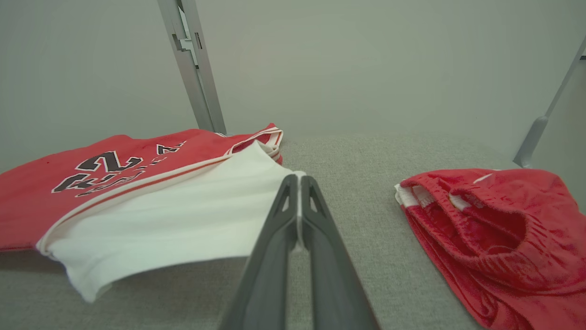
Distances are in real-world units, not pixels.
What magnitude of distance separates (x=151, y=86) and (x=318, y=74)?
42.7 cm

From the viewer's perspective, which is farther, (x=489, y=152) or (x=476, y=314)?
(x=489, y=152)

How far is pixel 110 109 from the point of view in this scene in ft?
2.003

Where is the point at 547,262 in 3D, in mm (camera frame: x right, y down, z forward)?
(146, 56, 125)

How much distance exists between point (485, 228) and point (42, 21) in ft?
2.802

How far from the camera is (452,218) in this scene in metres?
0.174

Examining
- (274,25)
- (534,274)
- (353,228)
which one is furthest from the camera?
(274,25)

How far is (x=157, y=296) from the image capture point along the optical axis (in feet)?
0.532

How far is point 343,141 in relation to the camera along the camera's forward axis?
0.353 m

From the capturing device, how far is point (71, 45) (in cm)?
51.1

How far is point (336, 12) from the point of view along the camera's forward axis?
50.4 cm

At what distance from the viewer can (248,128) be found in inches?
25.87

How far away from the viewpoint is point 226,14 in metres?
0.502

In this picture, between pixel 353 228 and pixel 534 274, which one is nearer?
pixel 534 274

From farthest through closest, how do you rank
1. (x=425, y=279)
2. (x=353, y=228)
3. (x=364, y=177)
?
(x=364, y=177)
(x=353, y=228)
(x=425, y=279)

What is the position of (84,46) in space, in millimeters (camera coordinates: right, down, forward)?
(-487, -278, 515)

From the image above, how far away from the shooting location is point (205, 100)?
0.611 metres

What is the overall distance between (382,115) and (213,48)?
0.468 metres

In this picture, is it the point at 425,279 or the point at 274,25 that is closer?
the point at 425,279

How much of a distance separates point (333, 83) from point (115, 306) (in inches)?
22.80

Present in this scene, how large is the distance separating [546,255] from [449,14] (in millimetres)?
589

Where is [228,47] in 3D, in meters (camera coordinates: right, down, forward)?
(-0.151, -0.278, 0.540)

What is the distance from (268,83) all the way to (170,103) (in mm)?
270
